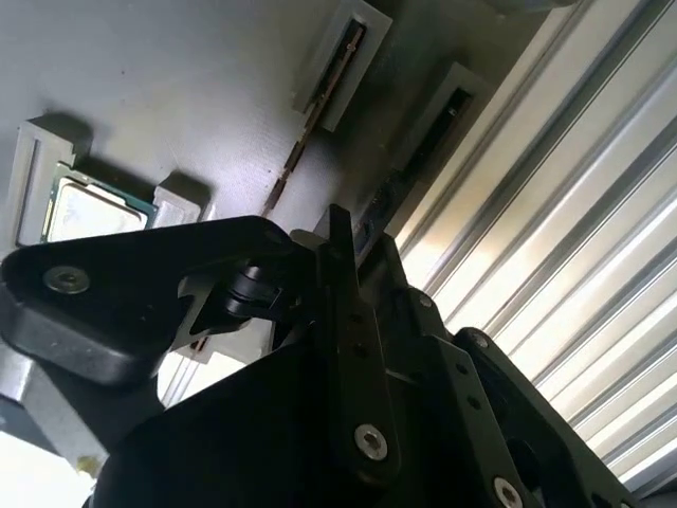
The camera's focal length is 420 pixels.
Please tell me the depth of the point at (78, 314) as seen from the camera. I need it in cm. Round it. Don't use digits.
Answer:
seven centimetres
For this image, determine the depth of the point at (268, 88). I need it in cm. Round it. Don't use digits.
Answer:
fourteen centimetres
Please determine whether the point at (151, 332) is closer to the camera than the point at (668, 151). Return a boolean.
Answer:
true
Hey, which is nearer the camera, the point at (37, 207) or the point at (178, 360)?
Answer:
the point at (37, 207)
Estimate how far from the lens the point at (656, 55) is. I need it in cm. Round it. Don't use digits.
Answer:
fourteen centimetres
